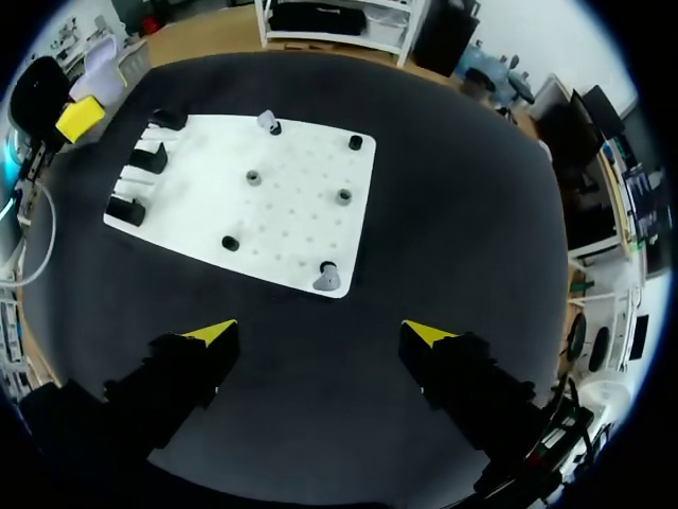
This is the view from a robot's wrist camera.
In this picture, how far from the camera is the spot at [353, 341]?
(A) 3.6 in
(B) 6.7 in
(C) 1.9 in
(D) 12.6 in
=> B
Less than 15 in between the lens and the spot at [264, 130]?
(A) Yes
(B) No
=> A
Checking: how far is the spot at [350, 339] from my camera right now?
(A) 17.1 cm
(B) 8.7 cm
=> A
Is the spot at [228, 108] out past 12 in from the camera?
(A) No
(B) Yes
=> A
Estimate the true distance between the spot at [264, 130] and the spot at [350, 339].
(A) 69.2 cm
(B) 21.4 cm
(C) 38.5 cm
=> B
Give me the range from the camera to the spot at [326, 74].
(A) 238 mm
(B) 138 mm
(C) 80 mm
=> A
